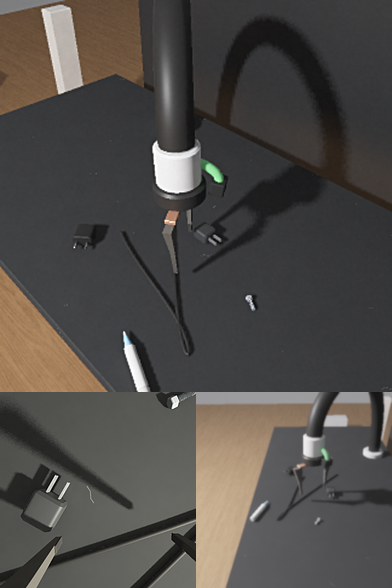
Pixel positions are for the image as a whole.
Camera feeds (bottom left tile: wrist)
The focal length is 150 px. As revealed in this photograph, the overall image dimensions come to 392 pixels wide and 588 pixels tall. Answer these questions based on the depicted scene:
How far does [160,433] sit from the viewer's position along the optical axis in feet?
0.487

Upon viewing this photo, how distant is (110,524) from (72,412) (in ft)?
0.386

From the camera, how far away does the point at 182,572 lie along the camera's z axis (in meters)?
0.157

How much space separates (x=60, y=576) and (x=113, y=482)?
0.116m

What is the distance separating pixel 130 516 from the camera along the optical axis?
0.503ft

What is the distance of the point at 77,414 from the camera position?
147 mm

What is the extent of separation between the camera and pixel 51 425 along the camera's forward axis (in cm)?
14.8

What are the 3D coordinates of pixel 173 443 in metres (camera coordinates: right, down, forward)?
(0.076, -0.046, 0.149)

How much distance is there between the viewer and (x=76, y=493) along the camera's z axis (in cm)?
15.2

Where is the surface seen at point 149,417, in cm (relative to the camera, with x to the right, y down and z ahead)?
(5.1, -7.1, 14.7)

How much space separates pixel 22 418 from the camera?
14.8 cm

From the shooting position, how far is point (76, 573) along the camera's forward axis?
157 millimetres

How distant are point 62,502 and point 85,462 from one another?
0.047m

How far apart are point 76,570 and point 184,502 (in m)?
0.136
